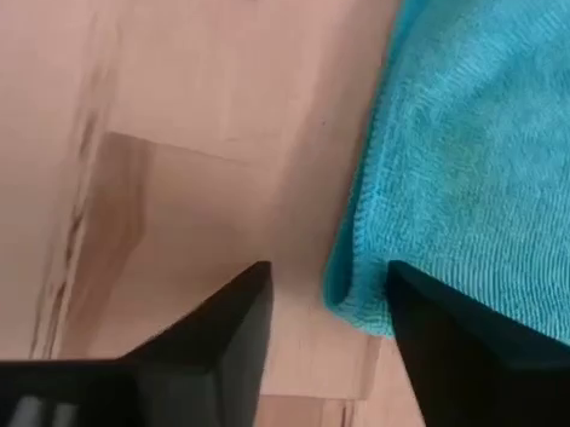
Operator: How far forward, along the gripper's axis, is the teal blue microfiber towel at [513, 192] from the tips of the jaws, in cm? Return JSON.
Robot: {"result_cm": 1.3}
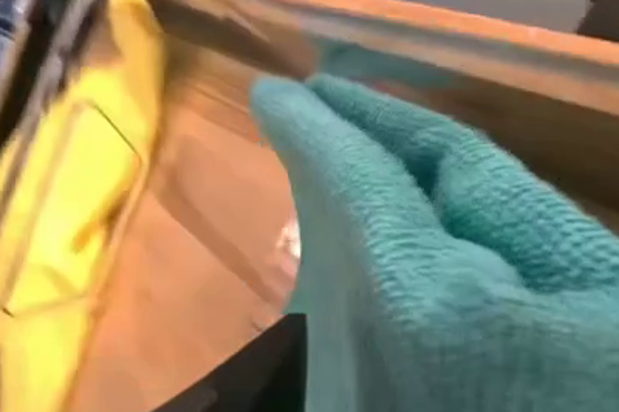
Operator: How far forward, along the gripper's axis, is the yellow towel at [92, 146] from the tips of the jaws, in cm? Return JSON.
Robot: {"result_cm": 24.8}
